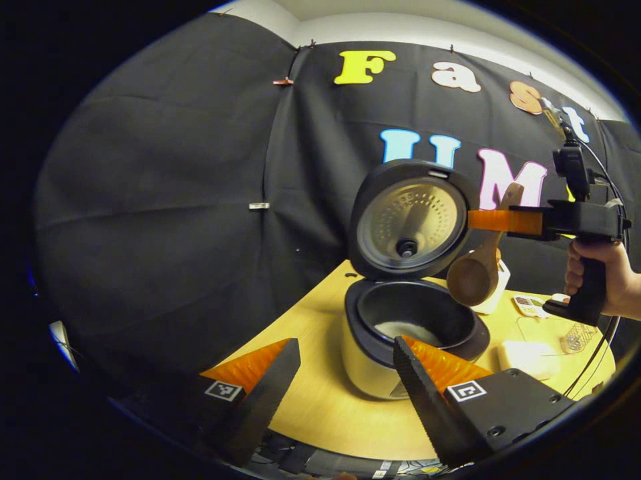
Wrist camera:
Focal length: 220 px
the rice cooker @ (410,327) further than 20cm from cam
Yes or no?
Yes
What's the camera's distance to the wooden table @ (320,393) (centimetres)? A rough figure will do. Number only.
28
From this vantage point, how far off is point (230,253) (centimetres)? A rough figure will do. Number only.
84
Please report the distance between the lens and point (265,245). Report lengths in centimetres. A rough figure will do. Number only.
101
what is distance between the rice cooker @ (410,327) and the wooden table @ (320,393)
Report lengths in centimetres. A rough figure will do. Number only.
25
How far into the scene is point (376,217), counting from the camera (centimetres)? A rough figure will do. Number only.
35
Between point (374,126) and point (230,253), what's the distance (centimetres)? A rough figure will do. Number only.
86
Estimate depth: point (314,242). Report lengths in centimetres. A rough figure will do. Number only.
98
